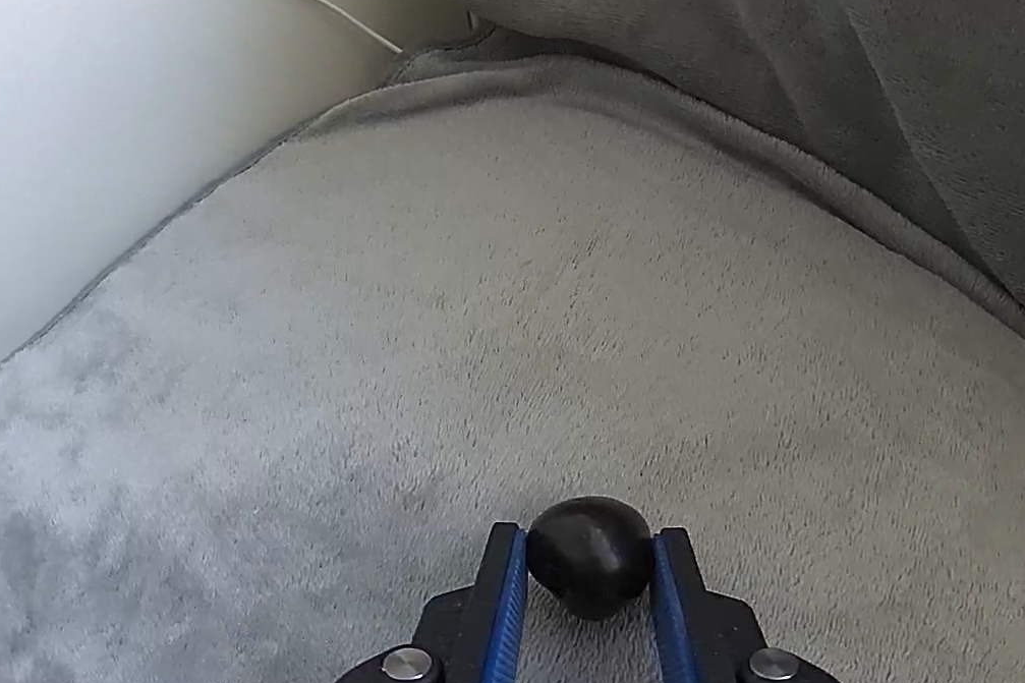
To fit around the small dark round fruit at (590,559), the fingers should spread 25 millimeters.
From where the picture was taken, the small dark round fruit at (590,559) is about 116 millimeters away.
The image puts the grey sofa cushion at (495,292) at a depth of 185 millimeters.
